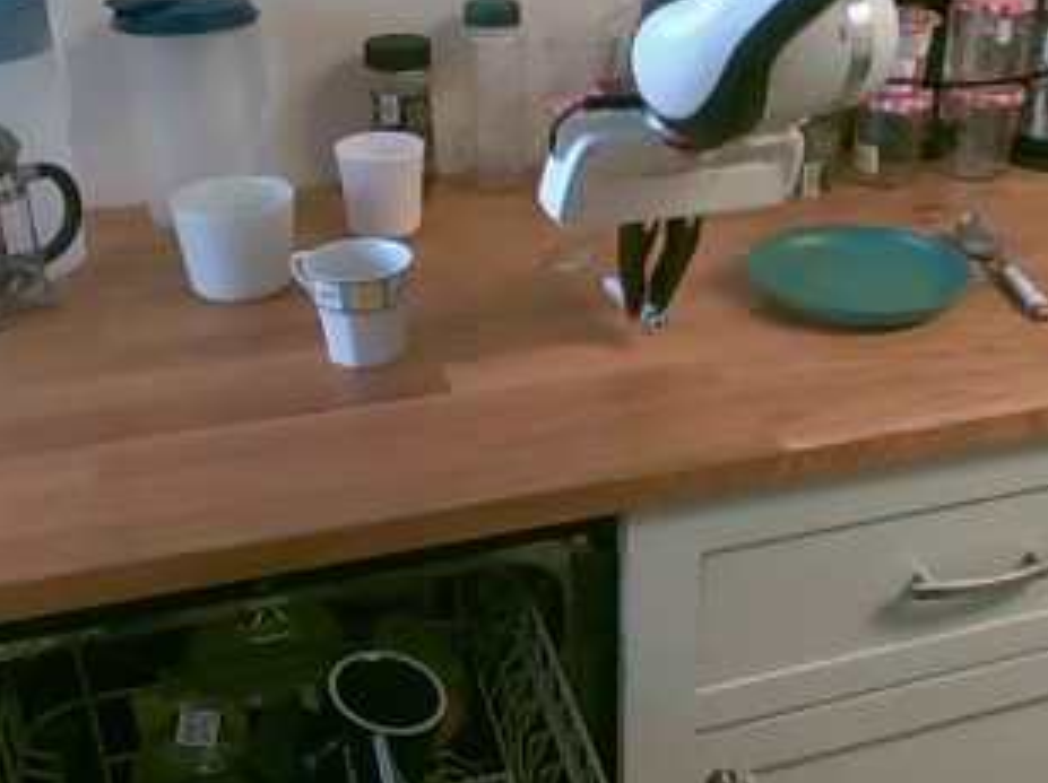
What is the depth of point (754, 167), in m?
0.99
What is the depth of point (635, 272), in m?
1.01
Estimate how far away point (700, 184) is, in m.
0.98
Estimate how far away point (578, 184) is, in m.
0.93
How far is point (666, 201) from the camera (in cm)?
97.5
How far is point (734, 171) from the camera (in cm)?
98.5
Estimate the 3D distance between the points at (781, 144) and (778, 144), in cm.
0.4
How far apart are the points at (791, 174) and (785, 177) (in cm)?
0.6
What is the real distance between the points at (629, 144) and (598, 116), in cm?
2.8
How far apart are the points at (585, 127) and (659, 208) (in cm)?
9.1
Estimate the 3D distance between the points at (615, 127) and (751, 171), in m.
0.12
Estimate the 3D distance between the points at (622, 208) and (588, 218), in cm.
2.6
